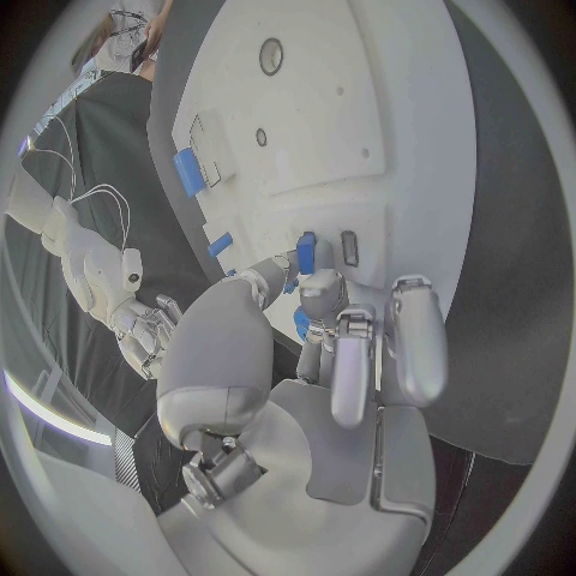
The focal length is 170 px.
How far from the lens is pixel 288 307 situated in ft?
0.86

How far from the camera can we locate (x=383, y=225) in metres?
0.09

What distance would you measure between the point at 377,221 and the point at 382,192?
0.01m

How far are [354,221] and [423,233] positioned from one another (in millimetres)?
44

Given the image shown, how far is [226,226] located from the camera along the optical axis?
0.729 feet

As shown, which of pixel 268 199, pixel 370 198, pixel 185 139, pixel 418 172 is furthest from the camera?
pixel 185 139

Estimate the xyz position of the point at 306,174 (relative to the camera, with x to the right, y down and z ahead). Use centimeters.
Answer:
(1.1, -6.5, 10.2)

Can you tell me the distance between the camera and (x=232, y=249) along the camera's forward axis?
0.811 feet

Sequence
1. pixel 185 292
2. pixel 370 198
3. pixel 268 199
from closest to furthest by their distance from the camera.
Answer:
1. pixel 370 198
2. pixel 268 199
3. pixel 185 292

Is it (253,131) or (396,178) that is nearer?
(396,178)

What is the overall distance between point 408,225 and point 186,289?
48.12 inches

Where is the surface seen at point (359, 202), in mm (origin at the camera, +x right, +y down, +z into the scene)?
(44, -46, 93)

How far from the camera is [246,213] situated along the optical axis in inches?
7.37

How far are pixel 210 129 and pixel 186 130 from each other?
10.8 centimetres

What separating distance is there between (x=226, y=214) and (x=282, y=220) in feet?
0.40

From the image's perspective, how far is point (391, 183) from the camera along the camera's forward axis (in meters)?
0.07

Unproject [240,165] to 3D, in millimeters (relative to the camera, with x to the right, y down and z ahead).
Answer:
(-51, -105, 145)

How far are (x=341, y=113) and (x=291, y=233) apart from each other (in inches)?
3.69

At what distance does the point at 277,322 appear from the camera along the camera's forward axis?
0.33 metres

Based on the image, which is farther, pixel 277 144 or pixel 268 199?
pixel 268 199

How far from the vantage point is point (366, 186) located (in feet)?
0.28

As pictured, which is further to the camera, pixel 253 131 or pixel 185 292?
pixel 185 292

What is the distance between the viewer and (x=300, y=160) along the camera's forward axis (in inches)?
3.87
